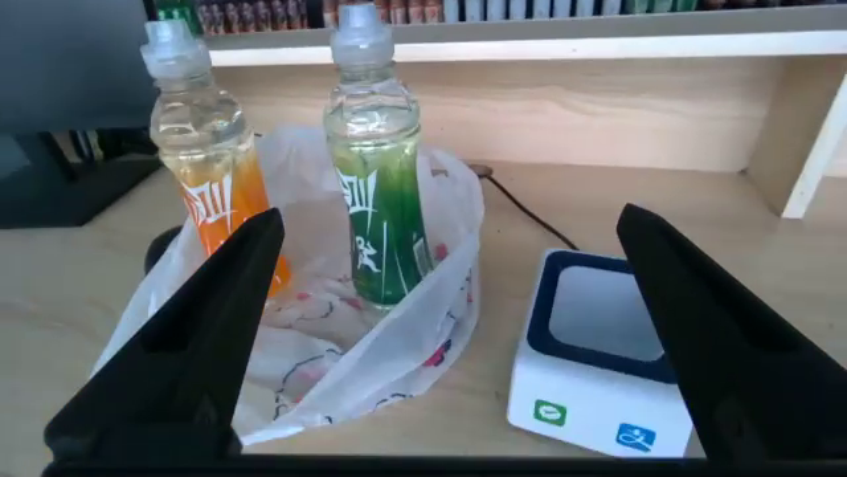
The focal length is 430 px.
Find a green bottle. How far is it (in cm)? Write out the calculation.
Location: (377, 172)
Endpoints: (333, 162), (416, 155)
Apparent size = sqrt((416 - 333)^2 + (162 - 155)^2) = 83 px
True size: about 6.3 cm
Depth = focal length * true size / apparent size = 430 * 6.3 / 83 = 32.6 cm
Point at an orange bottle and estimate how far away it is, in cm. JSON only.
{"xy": [212, 172], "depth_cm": 33.6}
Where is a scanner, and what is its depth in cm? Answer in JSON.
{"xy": [602, 358], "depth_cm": 27.3}
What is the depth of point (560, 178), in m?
0.607
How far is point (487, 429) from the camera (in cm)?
30.7
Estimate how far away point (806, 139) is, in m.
0.461
